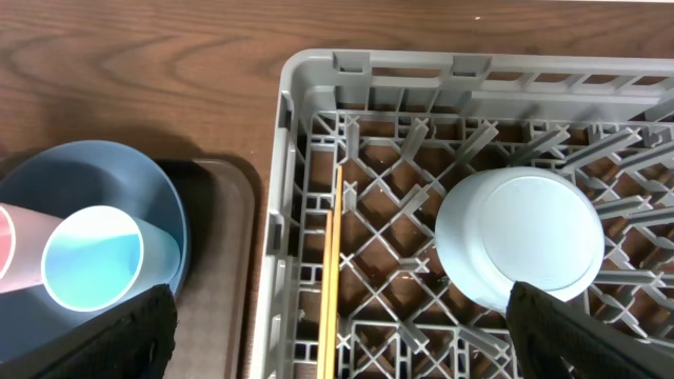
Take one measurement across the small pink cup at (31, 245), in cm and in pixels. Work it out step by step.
True span ≈ 6.2 cm
Endpoints: (31, 211), (31, 285)
Apparent span = 285 − 211 = 74 px
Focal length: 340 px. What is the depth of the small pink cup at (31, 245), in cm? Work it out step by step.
Depth = focal length × true span ÷ apparent span = 340 × 6.2 ÷ 74 = 28.5 cm
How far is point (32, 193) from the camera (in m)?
0.327
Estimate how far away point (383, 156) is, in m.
0.347
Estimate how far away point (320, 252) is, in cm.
32.5
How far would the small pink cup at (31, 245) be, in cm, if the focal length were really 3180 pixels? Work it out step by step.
Depth = focal length × true span ÷ apparent span = 3180 × 6.2 ÷ 74 = 266.4 cm
